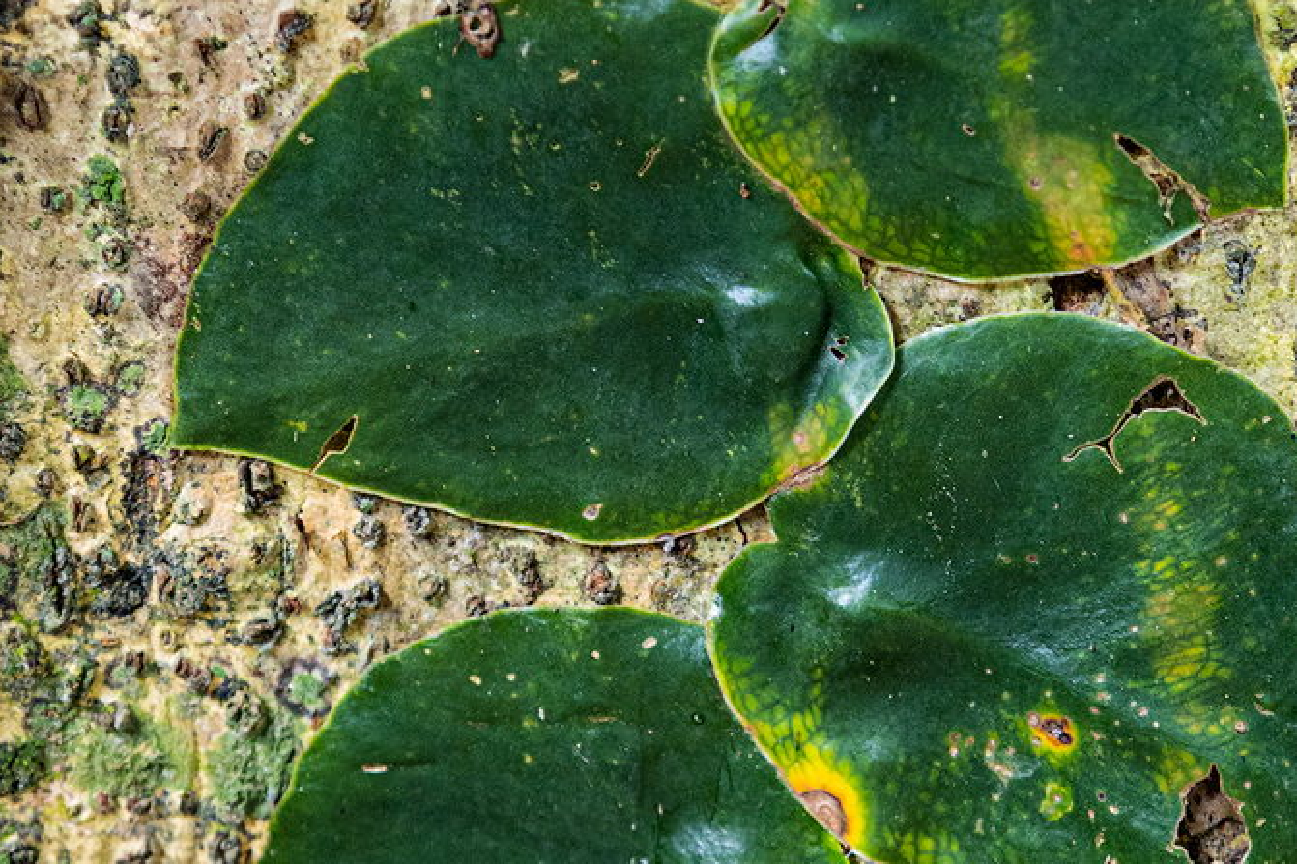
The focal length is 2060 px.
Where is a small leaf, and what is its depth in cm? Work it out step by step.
Pixel: (532, 287)
Opposite edges: (201, 271), (878, 304)
Apparent size = sqrt((878 - 201)**2 + (304 - 271)**2) = 678 px
True size ~ 4.9 cm
Distance from the camera = focal length * true size / apparent size = 2060 * 4.9 / 678 = 14.9 cm
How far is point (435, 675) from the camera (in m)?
0.149
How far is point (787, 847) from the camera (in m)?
0.146
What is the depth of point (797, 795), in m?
0.146
